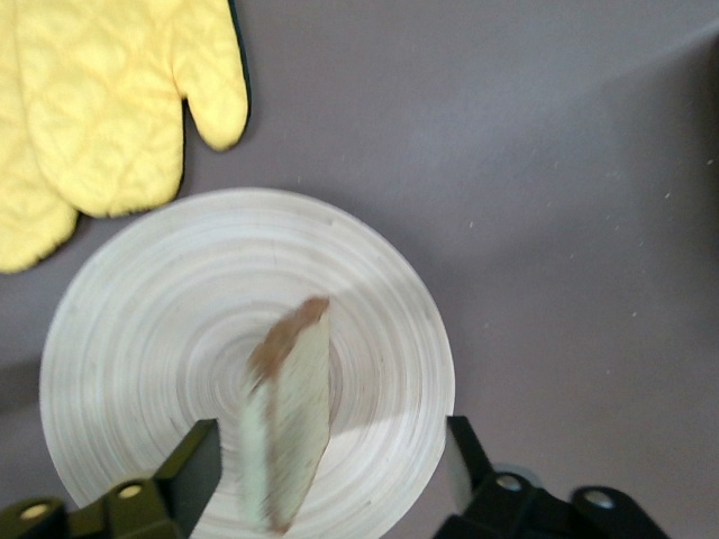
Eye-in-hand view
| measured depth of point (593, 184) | 0.377 m. |
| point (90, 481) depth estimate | 0.323 m. |
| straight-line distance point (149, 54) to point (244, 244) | 0.157 m. |
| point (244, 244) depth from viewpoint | 0.327 m. |
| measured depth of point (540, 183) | 0.373 m. |
